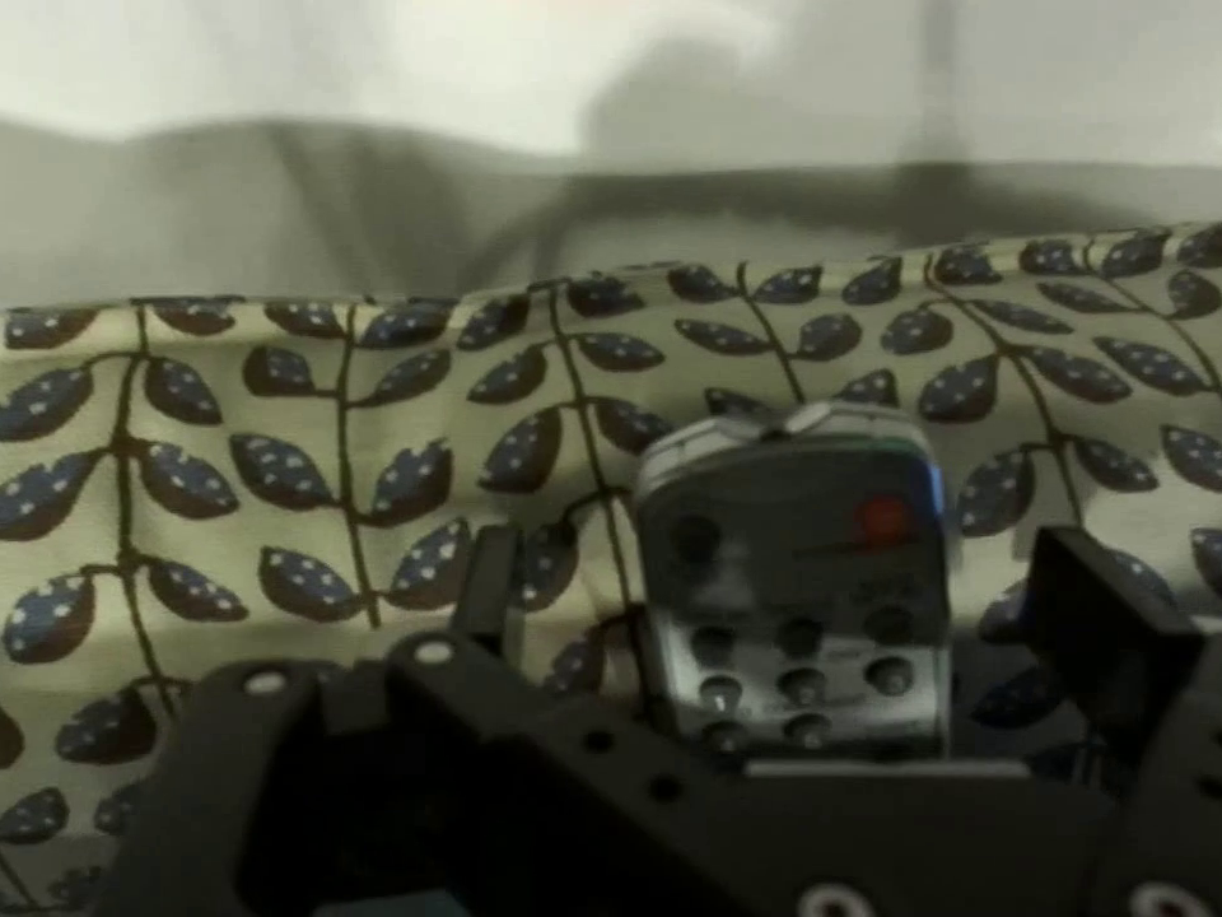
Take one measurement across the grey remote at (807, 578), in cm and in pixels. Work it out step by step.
Physical size ≈ 4.7 cm
Edge pixels: (644, 583), (949, 574)
Size in the image = √((949 − 644)² + (583 − 574)²) = 305 px
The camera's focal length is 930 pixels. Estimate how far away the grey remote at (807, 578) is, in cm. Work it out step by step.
Depth = focal length × physical size ÷ size in the image = 930 × 4.7 ÷ 305 = 14.3 cm
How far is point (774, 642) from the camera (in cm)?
15.1
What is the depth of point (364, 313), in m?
0.193
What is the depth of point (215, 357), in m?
0.179
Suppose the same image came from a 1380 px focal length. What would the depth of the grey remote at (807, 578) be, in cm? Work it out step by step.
Depth = focal length × physical size ÷ size in the image = 1380 × 4.7 ÷ 305 = 21.3 cm
